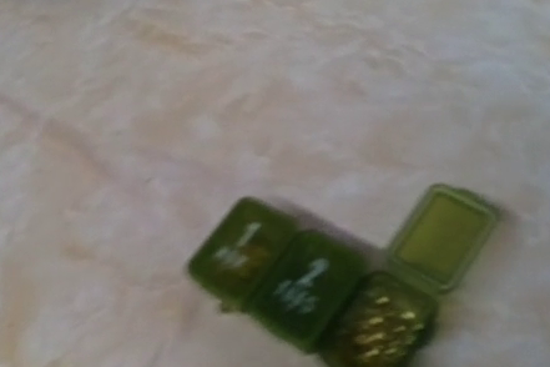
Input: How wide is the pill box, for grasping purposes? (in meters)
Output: 0.030 meters
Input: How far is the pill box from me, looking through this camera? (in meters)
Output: 0.219 meters
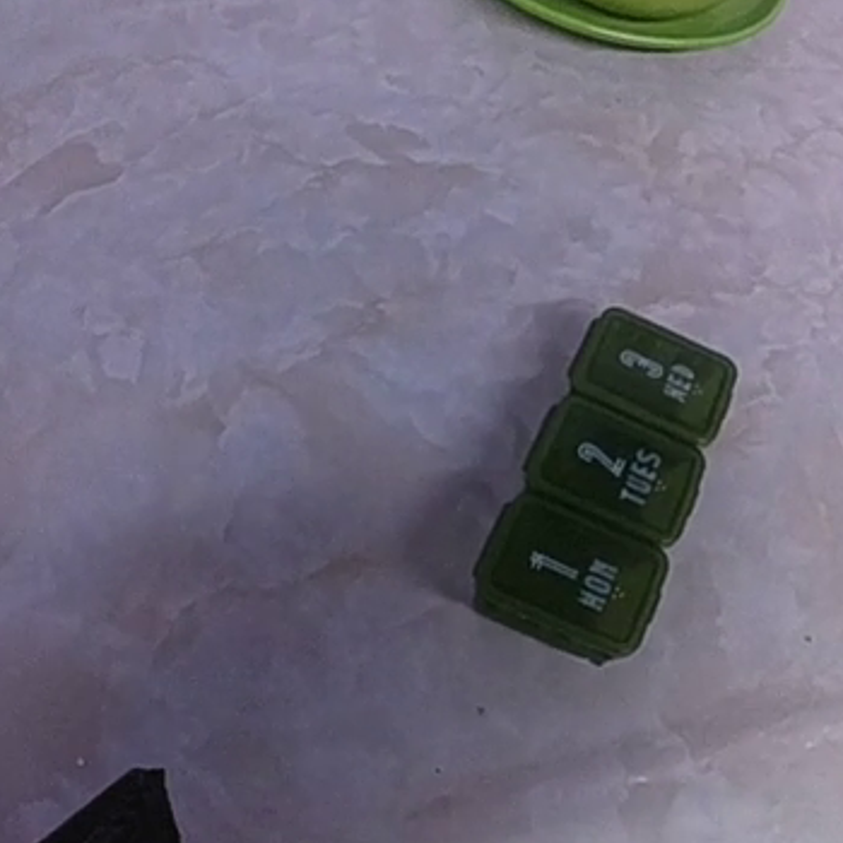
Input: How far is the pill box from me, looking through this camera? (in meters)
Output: 0.202 meters
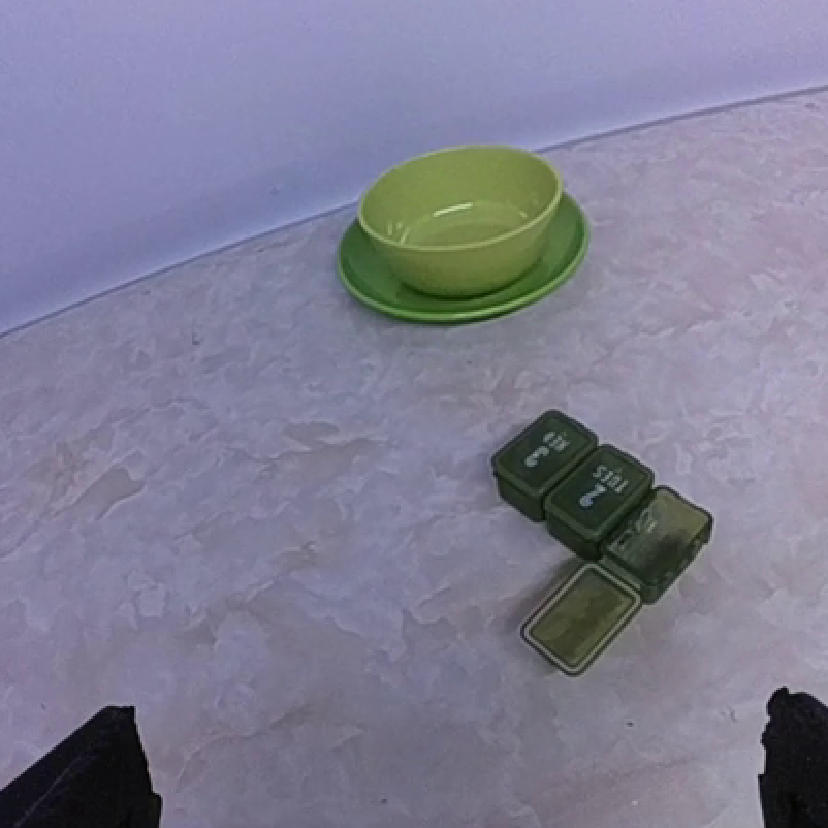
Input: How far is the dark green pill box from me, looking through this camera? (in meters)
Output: 0.275 meters
